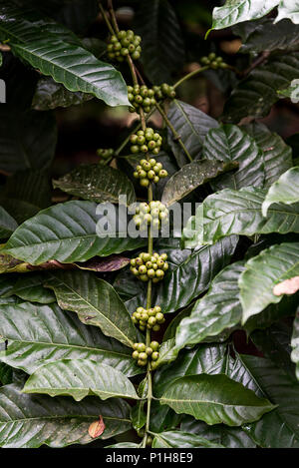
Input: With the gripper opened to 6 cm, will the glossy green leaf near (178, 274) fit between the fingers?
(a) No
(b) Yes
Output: a
